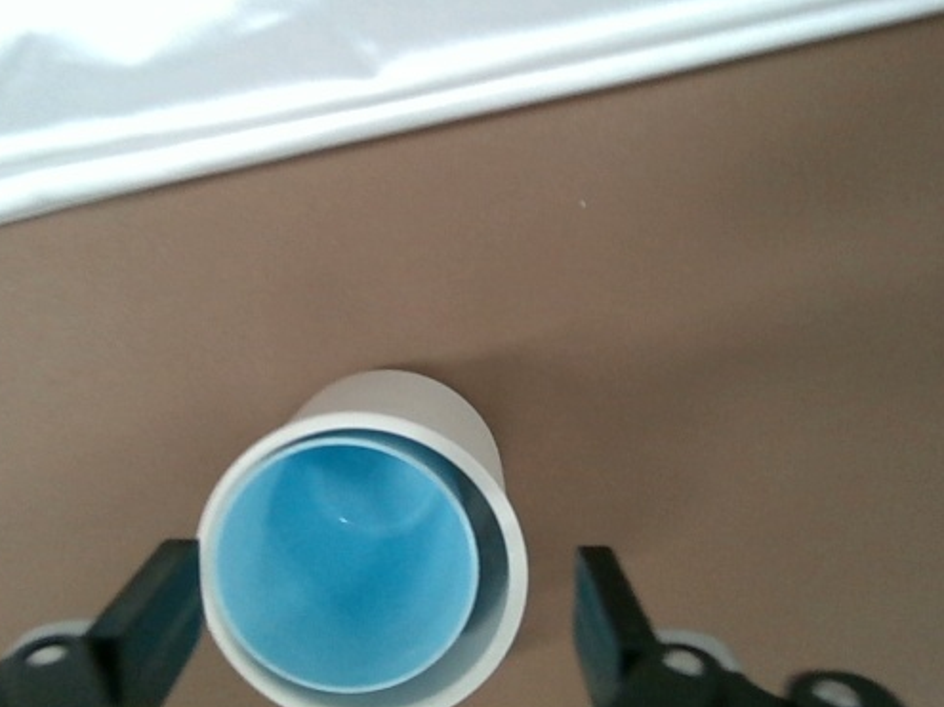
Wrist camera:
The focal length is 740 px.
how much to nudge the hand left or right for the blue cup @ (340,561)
left by 0.024 metres
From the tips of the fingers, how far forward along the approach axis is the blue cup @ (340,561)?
0.098 metres
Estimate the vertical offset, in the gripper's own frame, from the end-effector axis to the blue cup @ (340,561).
down by 0.037 metres
